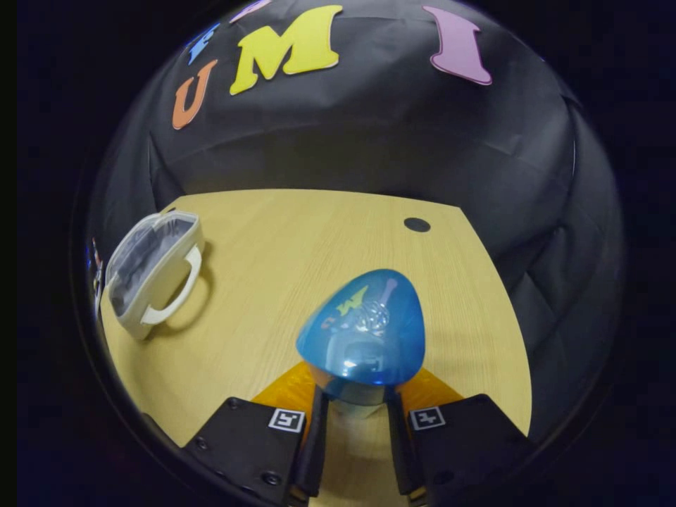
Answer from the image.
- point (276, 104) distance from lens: 484mm.
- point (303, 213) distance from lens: 460mm.
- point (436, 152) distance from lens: 500mm.
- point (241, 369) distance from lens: 187mm.
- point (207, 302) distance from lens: 263mm.
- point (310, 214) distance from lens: 457mm.
